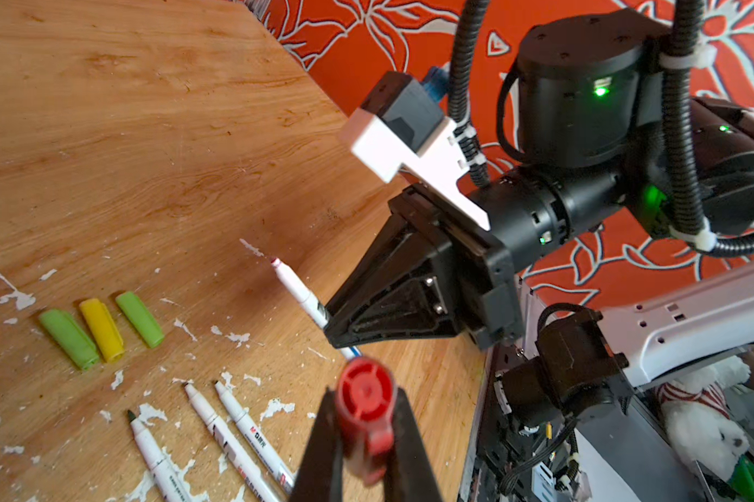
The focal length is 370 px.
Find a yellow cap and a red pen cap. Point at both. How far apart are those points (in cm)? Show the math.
Yellow cap: pixel (101, 330), depth ≈ 24.2 cm
Red pen cap: pixel (364, 403), depth ≈ 7.4 cm
Gap in the image plane ≈ 17.7 cm
Depth gap = 24.2 - 7.4 = 16.8 cm
Straight-line distance = √(gap in the image plane² + depth gap²) = √(17.7² + 16.8²) = 24.4 cm
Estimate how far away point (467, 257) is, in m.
0.200
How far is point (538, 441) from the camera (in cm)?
43.8
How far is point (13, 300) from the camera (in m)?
0.232
